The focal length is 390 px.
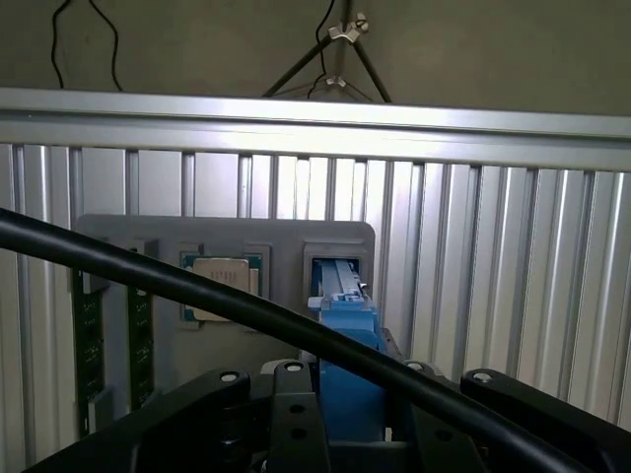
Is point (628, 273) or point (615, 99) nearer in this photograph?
point (628, 273)

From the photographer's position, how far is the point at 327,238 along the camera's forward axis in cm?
26.1

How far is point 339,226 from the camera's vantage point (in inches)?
10.36

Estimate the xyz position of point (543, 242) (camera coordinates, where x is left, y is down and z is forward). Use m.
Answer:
(-0.162, 0.002, 0.272)

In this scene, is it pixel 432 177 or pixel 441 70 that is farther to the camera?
pixel 441 70

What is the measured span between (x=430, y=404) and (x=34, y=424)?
0.323 m

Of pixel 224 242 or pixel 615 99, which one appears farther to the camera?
pixel 615 99

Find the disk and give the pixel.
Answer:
[346,335]

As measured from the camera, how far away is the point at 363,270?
25.6 cm

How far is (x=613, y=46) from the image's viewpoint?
1.086m

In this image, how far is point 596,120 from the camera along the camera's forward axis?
0.262 meters

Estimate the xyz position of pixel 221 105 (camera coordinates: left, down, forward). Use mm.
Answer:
(63, -91, 260)

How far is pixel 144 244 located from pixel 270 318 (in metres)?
0.195

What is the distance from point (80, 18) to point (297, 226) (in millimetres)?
1174

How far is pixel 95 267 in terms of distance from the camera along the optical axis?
2.82 inches

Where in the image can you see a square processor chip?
[223,269]

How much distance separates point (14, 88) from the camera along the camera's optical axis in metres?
0.259

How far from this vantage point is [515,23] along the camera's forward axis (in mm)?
1078

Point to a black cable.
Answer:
[147, 271]

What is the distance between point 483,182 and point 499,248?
4.8 centimetres
